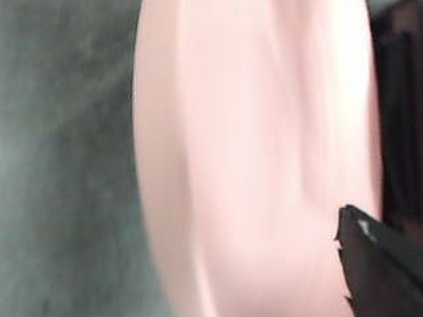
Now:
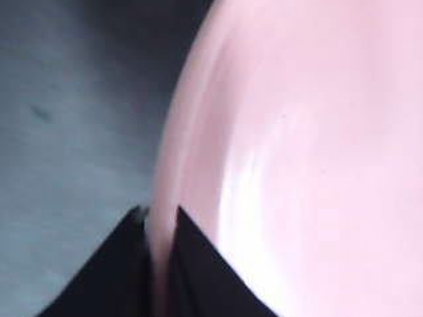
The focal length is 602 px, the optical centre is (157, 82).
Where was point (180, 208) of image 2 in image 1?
on the gripper
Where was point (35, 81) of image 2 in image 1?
out of view
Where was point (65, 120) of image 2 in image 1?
out of view
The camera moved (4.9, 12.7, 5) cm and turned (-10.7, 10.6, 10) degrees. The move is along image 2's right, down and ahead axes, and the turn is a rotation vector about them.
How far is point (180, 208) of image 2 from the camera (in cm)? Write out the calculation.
In image 1: it moves with the camera, so can't triangulate
Depth ~ 11.9 cm
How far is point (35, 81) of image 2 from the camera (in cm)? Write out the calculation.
In image 1: out of view, so can't triangulate
Depth ~ 26.6 cm
